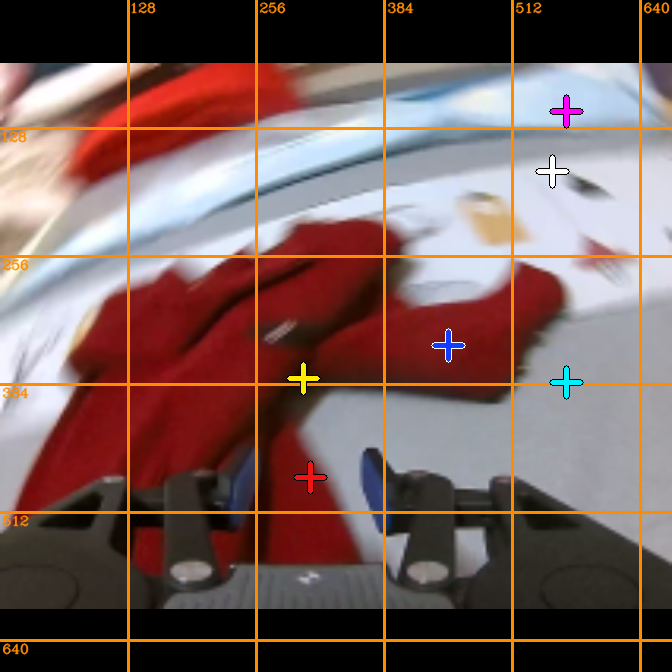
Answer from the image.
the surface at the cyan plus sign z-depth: 28.6 centimetres
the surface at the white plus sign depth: 50.1 centimetres
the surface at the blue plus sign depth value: 30.4 centimetres
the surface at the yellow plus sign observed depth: 36.2 centimetres
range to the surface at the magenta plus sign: 58.9 centimetres
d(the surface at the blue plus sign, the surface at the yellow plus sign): 13.5 centimetres
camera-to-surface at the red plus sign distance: 29.1 centimetres
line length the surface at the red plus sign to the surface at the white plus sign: 53.8 centimetres
